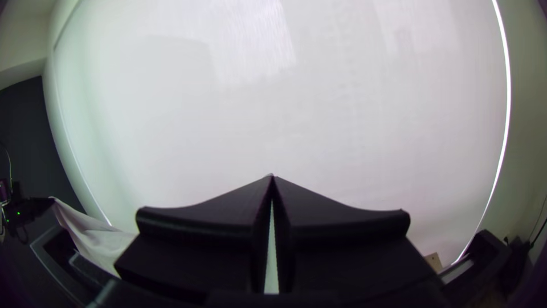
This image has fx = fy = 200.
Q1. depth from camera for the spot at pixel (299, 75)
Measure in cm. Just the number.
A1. 34.1

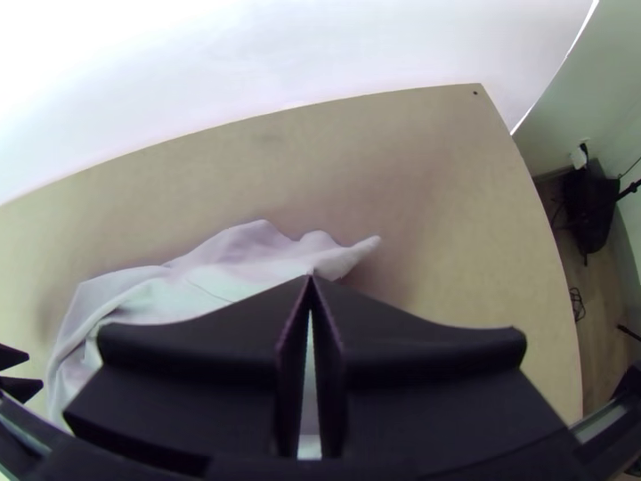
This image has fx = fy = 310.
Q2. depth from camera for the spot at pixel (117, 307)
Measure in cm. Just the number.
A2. 25.0

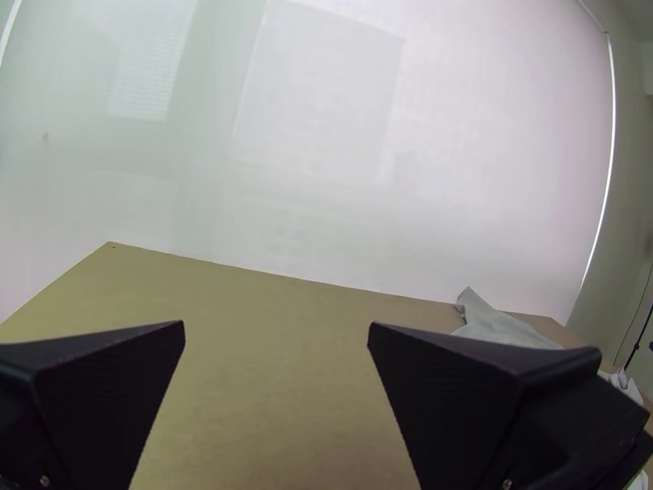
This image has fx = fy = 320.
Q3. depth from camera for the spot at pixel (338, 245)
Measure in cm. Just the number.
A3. 59.6

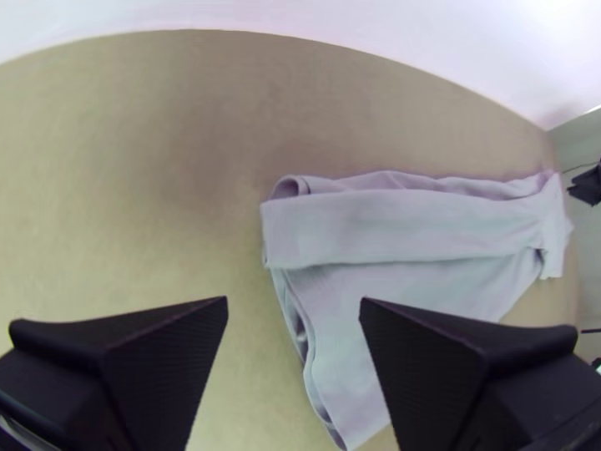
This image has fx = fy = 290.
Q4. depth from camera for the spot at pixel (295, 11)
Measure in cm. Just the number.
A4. 19.7

